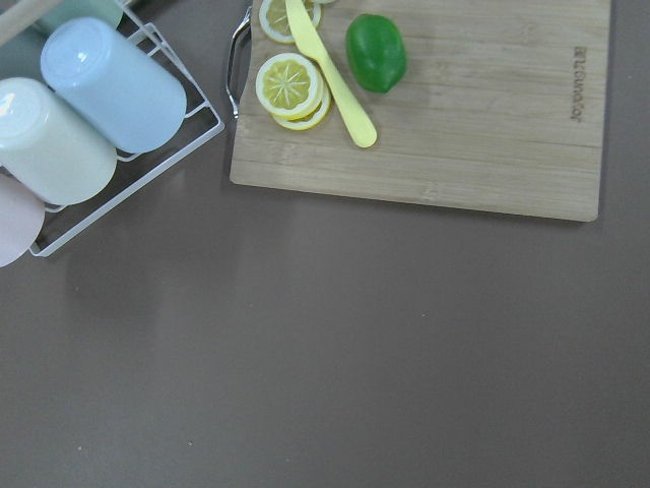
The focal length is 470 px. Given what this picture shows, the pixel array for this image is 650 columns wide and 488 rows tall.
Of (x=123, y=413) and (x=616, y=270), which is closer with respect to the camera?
(x=616, y=270)

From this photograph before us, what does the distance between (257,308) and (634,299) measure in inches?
13.31

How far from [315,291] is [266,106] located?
0.176m

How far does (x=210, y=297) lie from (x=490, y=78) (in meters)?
0.330

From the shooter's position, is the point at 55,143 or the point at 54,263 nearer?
the point at 55,143

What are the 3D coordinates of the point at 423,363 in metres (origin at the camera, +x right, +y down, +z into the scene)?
(0.088, 0.106, 0.429)

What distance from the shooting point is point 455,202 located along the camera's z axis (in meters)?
0.425

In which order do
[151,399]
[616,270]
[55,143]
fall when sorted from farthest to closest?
[151,399] > [616,270] > [55,143]

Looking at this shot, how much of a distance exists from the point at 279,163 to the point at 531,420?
1.060ft

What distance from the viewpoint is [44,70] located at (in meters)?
0.328

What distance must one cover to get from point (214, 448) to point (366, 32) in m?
0.398

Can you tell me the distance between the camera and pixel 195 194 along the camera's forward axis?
46.5 cm

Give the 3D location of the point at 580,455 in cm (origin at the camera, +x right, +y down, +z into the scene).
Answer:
(22.1, 18.1, 40.8)

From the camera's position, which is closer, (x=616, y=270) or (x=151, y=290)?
(x=616, y=270)

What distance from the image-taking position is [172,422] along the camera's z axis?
0.449m

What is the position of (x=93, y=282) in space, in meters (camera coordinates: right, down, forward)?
(-0.230, 0.035, 0.469)

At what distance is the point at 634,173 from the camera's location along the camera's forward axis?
42.3 centimetres

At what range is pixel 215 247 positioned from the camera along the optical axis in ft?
1.504

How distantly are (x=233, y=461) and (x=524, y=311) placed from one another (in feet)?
0.984

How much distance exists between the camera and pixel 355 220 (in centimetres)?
44.6

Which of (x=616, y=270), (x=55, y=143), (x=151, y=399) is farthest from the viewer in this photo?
(x=151, y=399)

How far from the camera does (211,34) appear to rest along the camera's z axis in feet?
1.565

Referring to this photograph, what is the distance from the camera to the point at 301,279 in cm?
44.7
